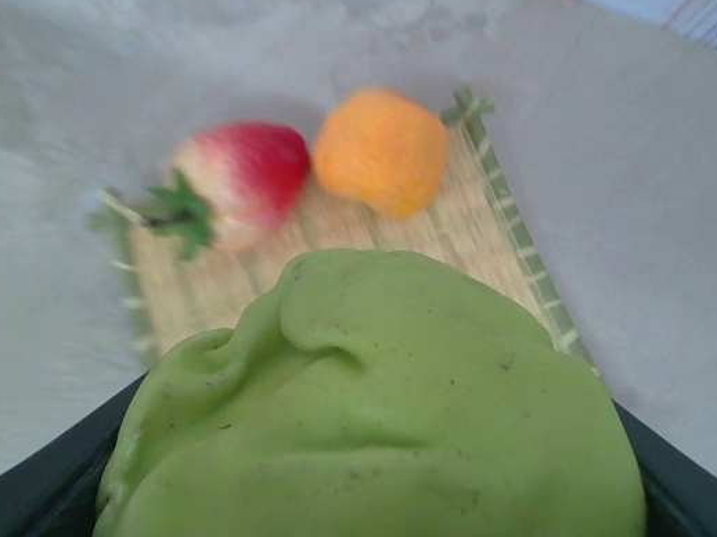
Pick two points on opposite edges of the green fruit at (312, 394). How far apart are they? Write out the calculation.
Real size ≈ 6.2 cm
Opposite edges: (137, 394), (606, 394)
Size in pixels = 606 - 137 = 469 px
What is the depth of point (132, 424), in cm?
6.9
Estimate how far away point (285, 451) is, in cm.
6.1
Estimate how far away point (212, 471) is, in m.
0.060
